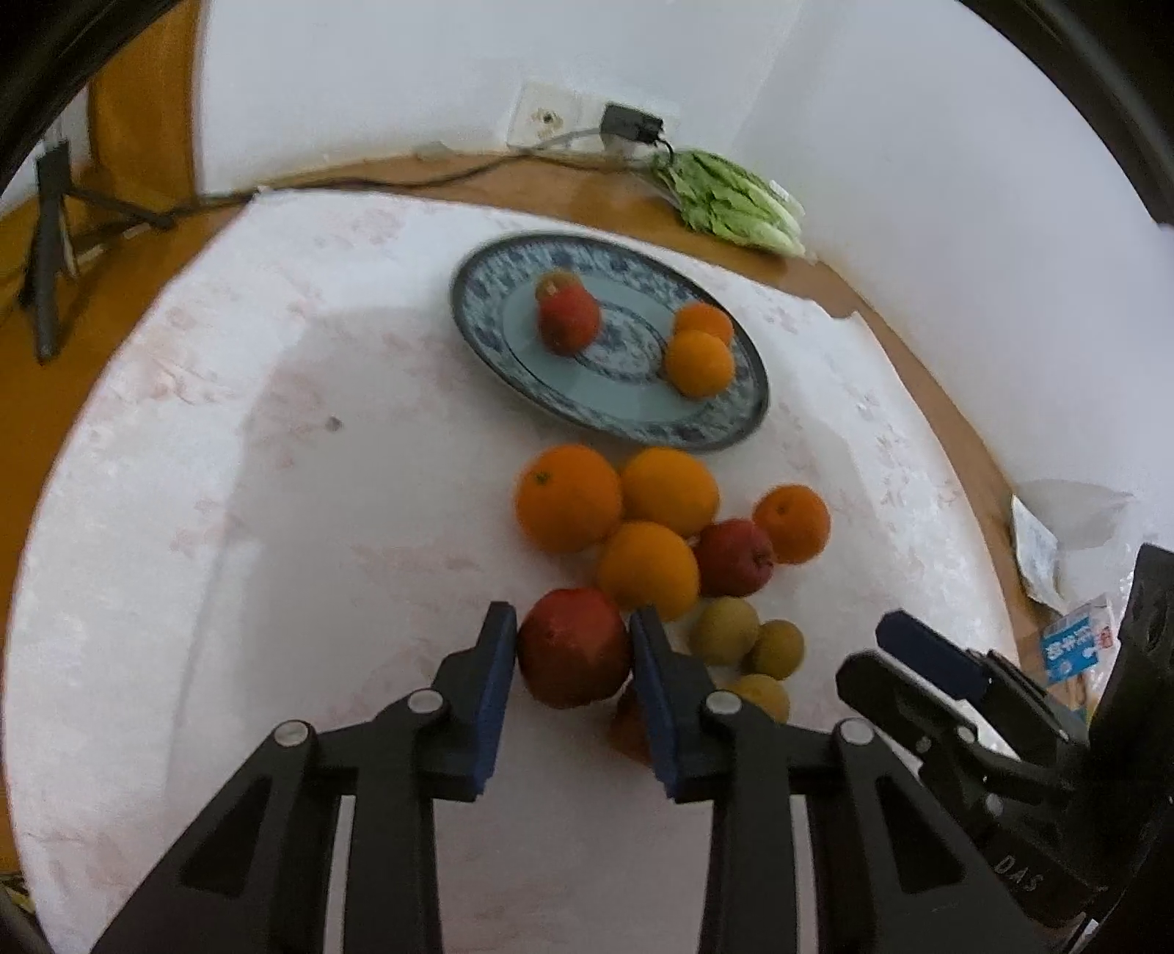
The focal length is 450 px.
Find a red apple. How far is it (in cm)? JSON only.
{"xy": [573, 646], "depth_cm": 10.9}
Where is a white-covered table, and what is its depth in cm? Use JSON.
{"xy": [256, 513], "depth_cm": 13.0}
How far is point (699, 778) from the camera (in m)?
0.064
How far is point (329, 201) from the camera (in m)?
0.250
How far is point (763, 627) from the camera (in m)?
0.151
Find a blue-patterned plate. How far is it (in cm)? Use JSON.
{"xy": [610, 421], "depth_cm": 19.0}
